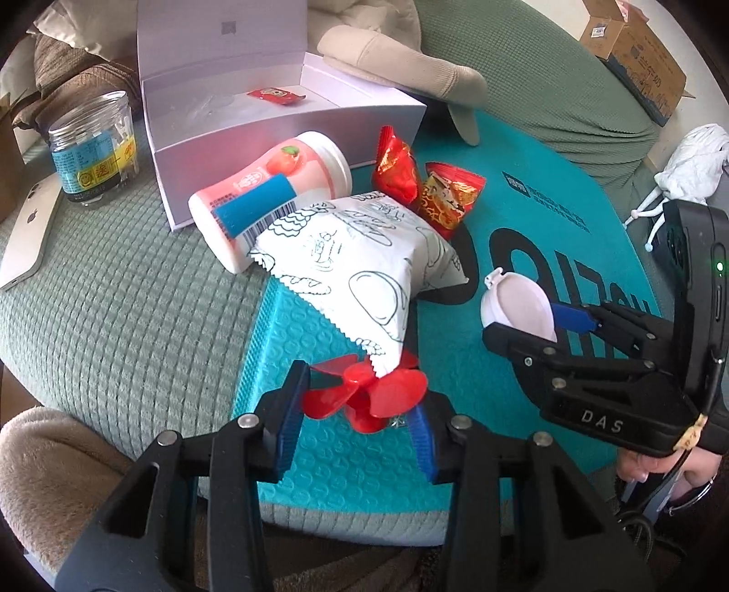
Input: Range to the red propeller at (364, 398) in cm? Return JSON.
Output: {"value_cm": 10.2}
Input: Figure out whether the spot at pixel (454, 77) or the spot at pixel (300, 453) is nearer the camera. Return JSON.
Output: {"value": "spot at pixel (300, 453)"}
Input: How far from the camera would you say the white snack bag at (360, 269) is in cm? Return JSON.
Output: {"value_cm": 10.8}
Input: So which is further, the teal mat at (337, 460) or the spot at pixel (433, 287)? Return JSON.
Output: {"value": "spot at pixel (433, 287)"}
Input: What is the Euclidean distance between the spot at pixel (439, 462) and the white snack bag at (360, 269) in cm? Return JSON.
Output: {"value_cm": 7.4}
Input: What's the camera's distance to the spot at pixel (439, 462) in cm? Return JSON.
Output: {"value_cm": 6.2}
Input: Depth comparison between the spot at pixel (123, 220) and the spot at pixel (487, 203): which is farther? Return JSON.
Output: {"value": "spot at pixel (487, 203)"}
